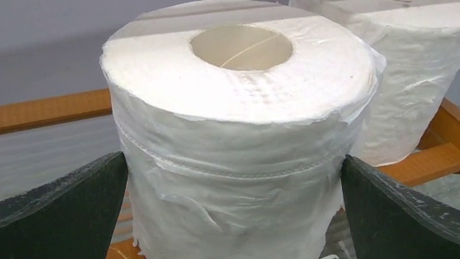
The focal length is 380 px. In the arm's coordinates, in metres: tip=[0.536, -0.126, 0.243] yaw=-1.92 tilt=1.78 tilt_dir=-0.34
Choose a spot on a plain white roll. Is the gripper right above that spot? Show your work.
Plain white roll: pixel (241, 76)
Spot straight below the gripper: (231, 162)
Offset right in the image: about 0.001 m
Offset up in the image: about 0.001 m
Image right, in the arm's axes = (cos(yaw), sin(yaw)) = (cos(-1.92), sin(-1.92)) = (-0.342, -0.940)
Image up, in the arm's axes = (-sin(yaw), cos(yaw)) = (0.940, -0.342)
Move = offset right * image right + offset up * image up = 0.001 * (-0.342, -0.940) + 0.001 * (0.940, -0.342) = (0.001, -0.001) m
New position = tip + move = (0.536, -0.126) + (0.001, -0.001) = (0.537, -0.127) m
Length of the move = sqrt(0.001^2 + (-0.001)^2) = 0.001 m
Lined up (within 0.02 m)? 0.001 < 0.02, so yes
